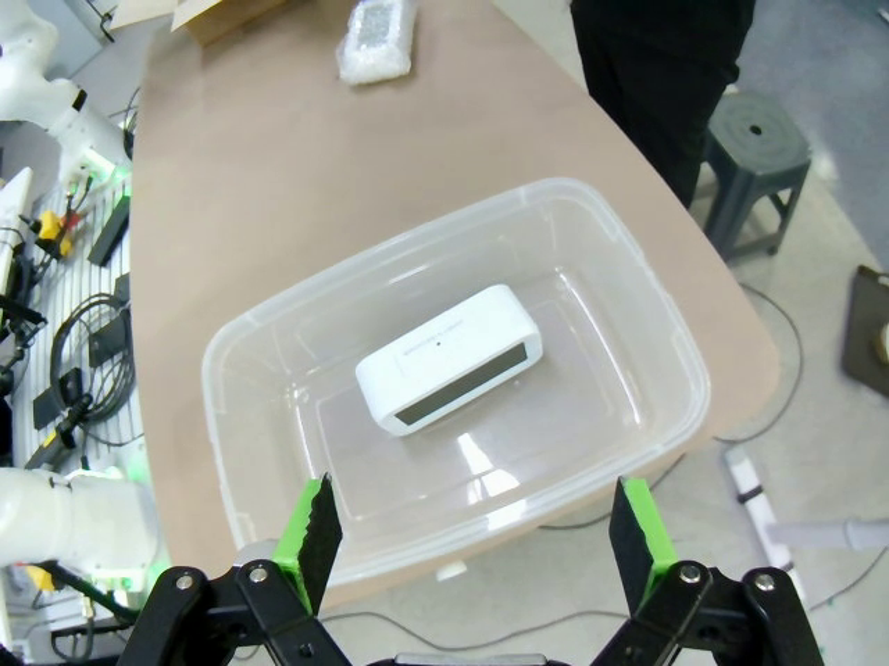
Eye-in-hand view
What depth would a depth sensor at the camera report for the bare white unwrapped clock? The bare white unwrapped clock has a depth from the camera of 352 mm.
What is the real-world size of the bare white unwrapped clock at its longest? Along its longest axis, the bare white unwrapped clock measures 133 mm.
